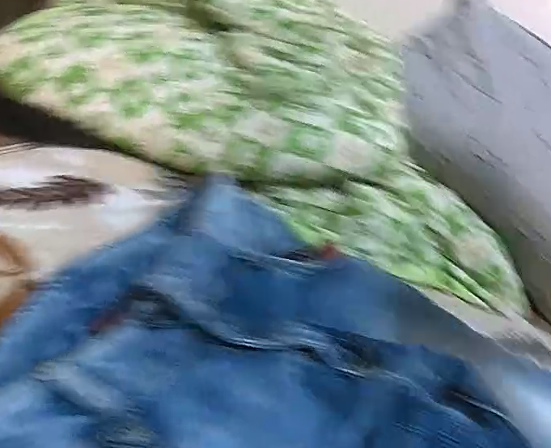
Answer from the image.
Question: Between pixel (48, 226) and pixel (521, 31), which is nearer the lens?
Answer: Going with pixel (48, 226).

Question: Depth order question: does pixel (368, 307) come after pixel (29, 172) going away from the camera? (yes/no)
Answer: No

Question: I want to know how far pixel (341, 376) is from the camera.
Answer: About 25.2 cm.

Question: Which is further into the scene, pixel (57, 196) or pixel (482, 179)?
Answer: Pixel (482, 179) is farther.

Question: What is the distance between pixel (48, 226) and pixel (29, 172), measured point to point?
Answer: Close to 10.0 cm.

